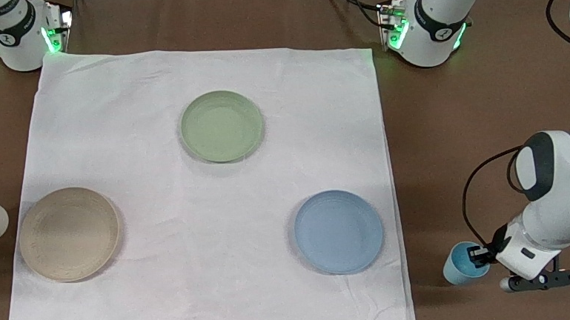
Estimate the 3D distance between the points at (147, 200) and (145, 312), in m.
0.27
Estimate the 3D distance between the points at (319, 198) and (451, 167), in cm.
34.4
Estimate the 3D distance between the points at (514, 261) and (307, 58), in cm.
74.8
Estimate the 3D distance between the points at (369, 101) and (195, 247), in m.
0.59
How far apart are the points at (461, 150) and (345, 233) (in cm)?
37.8
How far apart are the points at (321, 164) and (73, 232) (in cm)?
62.1
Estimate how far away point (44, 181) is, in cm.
117.7
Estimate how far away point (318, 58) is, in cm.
128.9
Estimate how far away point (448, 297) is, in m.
1.07
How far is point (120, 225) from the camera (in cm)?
111.8
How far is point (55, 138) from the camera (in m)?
1.20
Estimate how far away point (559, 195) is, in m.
0.72
